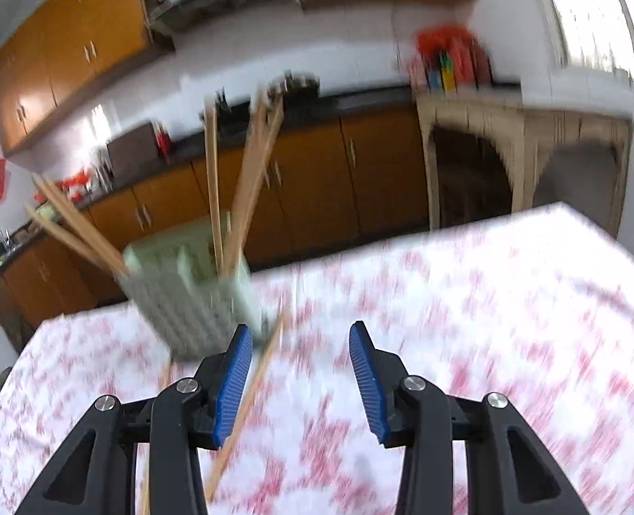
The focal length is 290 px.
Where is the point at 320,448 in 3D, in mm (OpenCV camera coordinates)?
(5, 161, 203)

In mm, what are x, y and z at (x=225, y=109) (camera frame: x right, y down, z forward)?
(-460, -765, 1274)

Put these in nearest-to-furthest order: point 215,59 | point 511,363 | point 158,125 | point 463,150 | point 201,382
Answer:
point 201,382 → point 511,363 → point 463,150 → point 215,59 → point 158,125

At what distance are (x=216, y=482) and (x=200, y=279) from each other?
22.2cm

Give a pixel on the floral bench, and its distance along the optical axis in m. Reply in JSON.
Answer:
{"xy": [487, 328], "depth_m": 0.268}

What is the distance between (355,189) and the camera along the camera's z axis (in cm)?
144.9

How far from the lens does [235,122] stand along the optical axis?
4.651 ft

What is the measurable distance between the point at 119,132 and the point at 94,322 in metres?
1.861

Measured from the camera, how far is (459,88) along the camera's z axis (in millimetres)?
1401

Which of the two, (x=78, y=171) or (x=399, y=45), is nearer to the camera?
(x=399, y=45)

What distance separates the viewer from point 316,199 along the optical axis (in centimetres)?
145.4

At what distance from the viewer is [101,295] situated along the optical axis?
5.274 ft

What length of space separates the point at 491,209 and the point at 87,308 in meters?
2.468

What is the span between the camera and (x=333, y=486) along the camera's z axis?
0.170 meters

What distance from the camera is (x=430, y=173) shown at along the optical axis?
1.338m

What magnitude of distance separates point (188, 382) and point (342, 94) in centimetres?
195.1

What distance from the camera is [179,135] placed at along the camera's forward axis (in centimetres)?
167.1

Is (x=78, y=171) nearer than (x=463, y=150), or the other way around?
(x=463, y=150)
